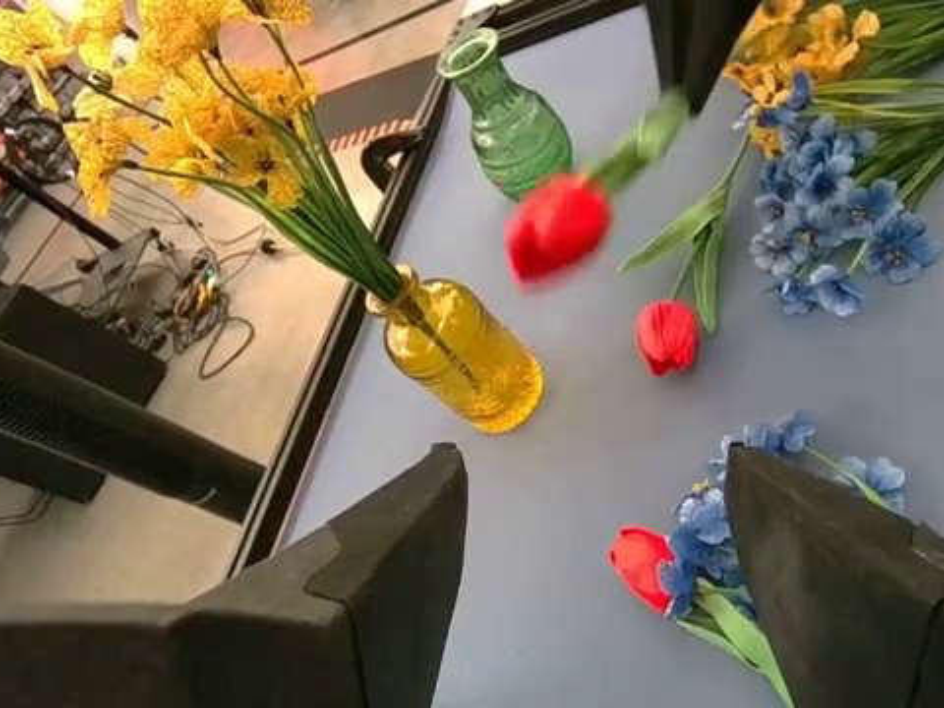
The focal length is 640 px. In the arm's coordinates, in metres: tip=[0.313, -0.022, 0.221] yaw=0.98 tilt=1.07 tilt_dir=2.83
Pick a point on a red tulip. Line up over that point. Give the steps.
Red tulip: pixel (667, 317)
Spot straight below the gripper: (799, 692)
Offset right in the picture ≈ -0.024 m
Offset up in the picture ≈ 0.192 m
Picture right, in the arm's axes = (cos(yaw), sin(yaw)) = (cos(0.98), sin(0.98)) = (0.557, 0.830)
Picture up, in the arm's axes = (-sin(yaw), cos(yaw)) = (-0.830, 0.557)
Move = offset right * picture right + offset up * picture up = -0.024 * (0.557, 0.830) + 0.192 * (-0.830, 0.557) = (-0.173, 0.087) m
New position = tip + move = (0.313, -0.022) + (-0.173, 0.087) = (0.140, 0.065) m
Distance to move = sqrt((-0.173)^2 + 0.087^2) = 0.194 m
Lined up already (within 0.02 m)? 0.194 >= 0.02, so no
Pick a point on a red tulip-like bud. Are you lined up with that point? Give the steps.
Red tulip-like bud: pixel (642, 549)
Spot straight below the gripper: (799, 692)
Offset right in the picture ≈ -0.055 m
Offset up in the picture ≈ 0.063 m
Picture right, in the arm's axes = (cos(yaw), sin(yaw)) = (cos(0.98), sin(0.98)) = (0.557, 0.830)
Picture up, in the arm's axes = (-sin(yaw), cos(yaw)) = (-0.830, 0.557)
Move = offset right * picture right + offset up * picture up = -0.055 * (0.557, 0.830) + 0.063 * (-0.830, 0.557) = (-0.083, -0.011) m
New position = tip + move = (0.313, -0.022) + (-0.083, -0.011) = (0.230, -0.033) m
Distance to move = sqrt((-0.083)^2 + (-0.011)^2) = 0.084 m
Lined up (within 0.02 m)? 0.084 >= 0.02, so no
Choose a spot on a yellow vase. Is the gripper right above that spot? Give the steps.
Yellow vase: pixel (453, 351)
Spot straight below the gripper: (799, 692)
Offset right in the picture ≈ -0.139 m
Offset up in the picture ≈ 0.175 m
Picture right, in the arm's axes = (cos(yaw), sin(yaw)) = (cos(0.98), sin(0.98)) = (0.557, 0.830)
Picture up, in the arm's axes = (-sin(yaw), cos(yaw)) = (-0.830, 0.557)
Move = offset right * picture right + offset up * picture up = -0.139 * (0.557, 0.830) + 0.175 * (-0.830, 0.557) = (-0.223, -0.018) m
New position = tip + move = (0.313, -0.022) + (-0.223, -0.018) = (0.090, -0.040) m
Distance to move = sqrt((-0.223)^2 + (-0.018)^2) = 0.224 m
Lined up (within 0.02 m)? 0.224 >= 0.02, so no
